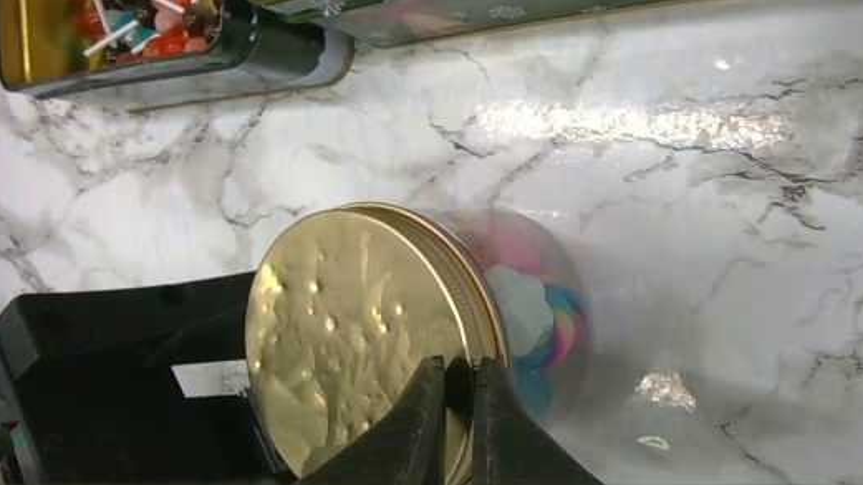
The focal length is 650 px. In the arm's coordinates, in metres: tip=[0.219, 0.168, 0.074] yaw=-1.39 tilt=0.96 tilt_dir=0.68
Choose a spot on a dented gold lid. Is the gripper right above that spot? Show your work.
Dented gold lid: at (363, 292)
Going straight down, the gripper lands at: (533, 357)
Gap right in the picture ~ -0.030 m
Gap up in the picture ~ 0.019 m
Picture right, in the arm's axes = (cos(yaw), sin(yaw)) = (cos(-1.39), sin(-1.39)) = (0.180, -0.984)
Picture up, in the arm's axes = (-sin(yaw), cos(yaw)) = (0.984, 0.180)
Move = gap right * picture right + gap up * picture up = -0.030 * (0.180, -0.984) + 0.019 * (0.984, 0.180) = (0.013, 0.033) m
Target = tip + move = (0.219, 0.168) + (0.013, 0.033) = (0.232, 0.201) m
Length of the move = sqrt(0.013**2 + 0.033**2) = 0.035 m
Lined up (within 0.02 m)? 0.035 >= 0.02, so no
